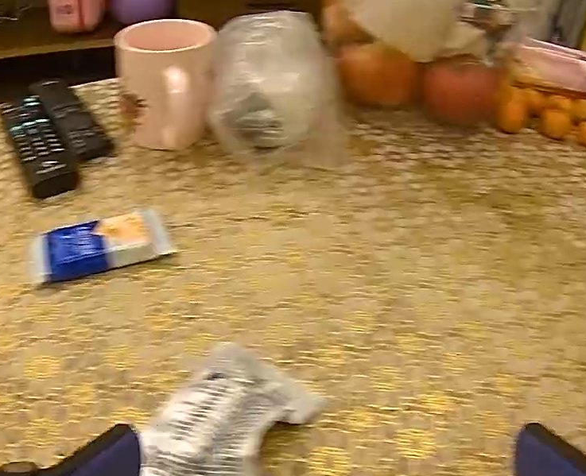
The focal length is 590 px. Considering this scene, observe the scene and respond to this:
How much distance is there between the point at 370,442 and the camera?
302 millimetres

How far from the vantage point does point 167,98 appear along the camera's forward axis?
471 millimetres

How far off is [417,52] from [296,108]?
0.15m

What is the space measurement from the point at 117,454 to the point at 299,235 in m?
0.32

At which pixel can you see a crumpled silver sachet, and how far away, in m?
(223, 438), 0.281 m

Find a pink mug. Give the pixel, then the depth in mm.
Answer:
(164, 80), 460 mm

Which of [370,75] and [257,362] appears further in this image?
[370,75]

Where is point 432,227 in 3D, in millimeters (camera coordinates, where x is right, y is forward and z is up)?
(108, 452, 9)

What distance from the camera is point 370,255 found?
0.42 meters

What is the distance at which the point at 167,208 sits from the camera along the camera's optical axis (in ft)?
1.46

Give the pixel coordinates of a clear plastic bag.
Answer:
(271, 88)

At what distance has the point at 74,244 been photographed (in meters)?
0.38

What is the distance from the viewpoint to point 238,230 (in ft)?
1.41

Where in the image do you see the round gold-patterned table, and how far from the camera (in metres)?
[414,299], 0.390 metres

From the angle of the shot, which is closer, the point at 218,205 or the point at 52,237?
the point at 52,237

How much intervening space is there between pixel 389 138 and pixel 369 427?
1.044 feet

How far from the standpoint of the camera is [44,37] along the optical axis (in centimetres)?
153.4

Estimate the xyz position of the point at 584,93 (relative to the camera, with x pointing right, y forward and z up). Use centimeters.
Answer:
(33.4, 61.8, 17.4)

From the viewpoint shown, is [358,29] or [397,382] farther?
[358,29]

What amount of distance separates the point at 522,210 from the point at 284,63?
23.7 cm

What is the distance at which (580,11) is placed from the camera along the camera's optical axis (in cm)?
152.5
